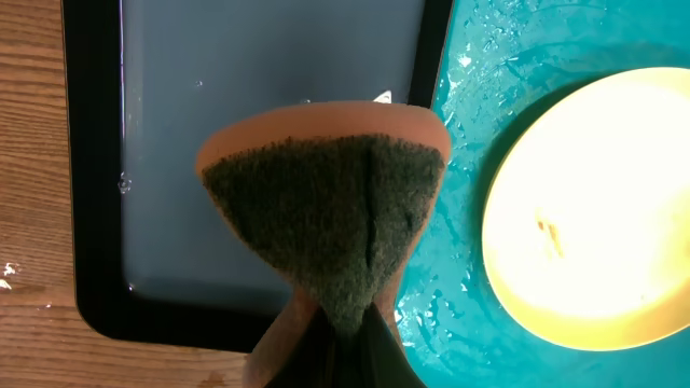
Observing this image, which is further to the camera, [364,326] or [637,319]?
[637,319]

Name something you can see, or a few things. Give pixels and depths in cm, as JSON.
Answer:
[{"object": "orange sponge", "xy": [328, 205], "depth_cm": 7.6}, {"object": "plate", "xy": [598, 216], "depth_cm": 23.8}]

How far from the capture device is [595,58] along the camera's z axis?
0.213 meters

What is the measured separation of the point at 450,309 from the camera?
0.836ft

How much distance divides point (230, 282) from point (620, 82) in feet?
0.935

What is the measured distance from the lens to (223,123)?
0.217m

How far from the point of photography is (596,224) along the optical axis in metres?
0.239

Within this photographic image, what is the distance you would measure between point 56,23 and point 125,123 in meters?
0.068

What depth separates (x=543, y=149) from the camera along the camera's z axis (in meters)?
0.225

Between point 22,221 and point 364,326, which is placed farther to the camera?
point 22,221

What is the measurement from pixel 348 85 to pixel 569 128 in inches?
5.65

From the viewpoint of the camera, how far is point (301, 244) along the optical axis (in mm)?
79

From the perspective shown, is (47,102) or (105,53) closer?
(105,53)

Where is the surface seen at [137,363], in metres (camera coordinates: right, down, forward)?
(-0.159, 0.128, 0.263)

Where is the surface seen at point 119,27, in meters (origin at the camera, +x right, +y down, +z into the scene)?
(-0.132, -0.097, 0.200)

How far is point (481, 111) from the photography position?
22.0cm

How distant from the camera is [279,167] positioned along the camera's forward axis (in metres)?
0.076

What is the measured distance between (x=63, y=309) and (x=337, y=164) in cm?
28.4
